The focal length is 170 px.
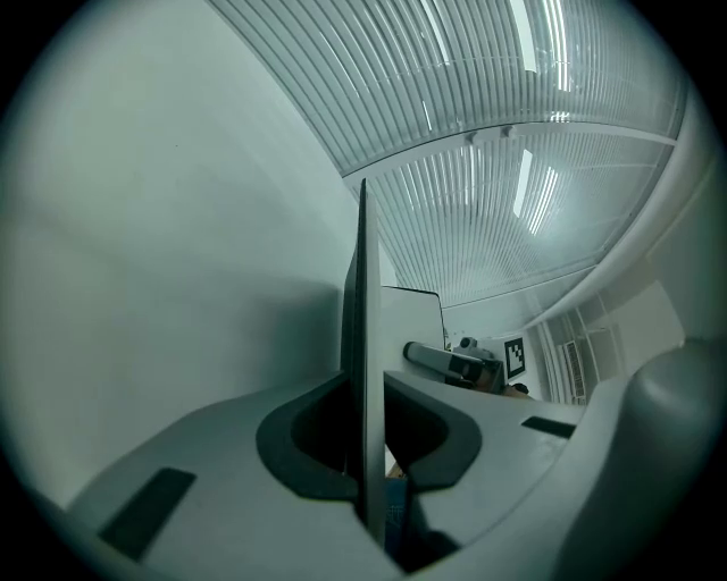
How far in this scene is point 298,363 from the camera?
6.17 inches

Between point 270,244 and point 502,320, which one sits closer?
point 270,244

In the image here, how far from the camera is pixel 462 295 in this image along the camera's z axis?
4.040 feet

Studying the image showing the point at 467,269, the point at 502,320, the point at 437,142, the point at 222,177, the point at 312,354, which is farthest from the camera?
the point at 502,320

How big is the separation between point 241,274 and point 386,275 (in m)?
0.510

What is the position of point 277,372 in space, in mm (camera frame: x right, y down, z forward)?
(-75, 72, 133)

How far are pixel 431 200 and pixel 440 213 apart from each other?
0.075 meters

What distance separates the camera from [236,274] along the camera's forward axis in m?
0.117

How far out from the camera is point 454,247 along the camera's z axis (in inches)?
27.92

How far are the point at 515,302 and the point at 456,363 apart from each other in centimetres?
199.5

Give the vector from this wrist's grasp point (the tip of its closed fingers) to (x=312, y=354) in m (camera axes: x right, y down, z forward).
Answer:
(-0.064, 0.018, 0.069)

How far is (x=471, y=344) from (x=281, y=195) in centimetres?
33.8

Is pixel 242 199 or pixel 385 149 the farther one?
pixel 385 149

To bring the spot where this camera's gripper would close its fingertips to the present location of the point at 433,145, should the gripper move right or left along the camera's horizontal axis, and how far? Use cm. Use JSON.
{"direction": "right", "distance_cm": 15.3}

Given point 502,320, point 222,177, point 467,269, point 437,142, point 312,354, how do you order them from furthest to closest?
point 502,320, point 467,269, point 437,142, point 312,354, point 222,177

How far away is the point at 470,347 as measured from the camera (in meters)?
0.233

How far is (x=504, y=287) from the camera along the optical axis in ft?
3.838

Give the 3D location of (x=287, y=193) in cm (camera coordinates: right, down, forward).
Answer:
(-9.6, -12.3, 19.1)

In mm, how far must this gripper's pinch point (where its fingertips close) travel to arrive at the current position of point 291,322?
98

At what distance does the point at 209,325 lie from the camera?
90 millimetres

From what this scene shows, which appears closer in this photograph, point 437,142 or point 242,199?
point 242,199

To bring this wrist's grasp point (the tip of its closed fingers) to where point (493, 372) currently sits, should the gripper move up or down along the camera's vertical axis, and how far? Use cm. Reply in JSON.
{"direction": "down", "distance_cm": 5.3}

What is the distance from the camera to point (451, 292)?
3.809 feet

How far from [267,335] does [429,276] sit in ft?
2.999

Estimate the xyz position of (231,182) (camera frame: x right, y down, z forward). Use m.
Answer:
(-0.120, -0.098, 0.116)

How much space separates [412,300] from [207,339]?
0.227m

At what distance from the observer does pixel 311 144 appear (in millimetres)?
262
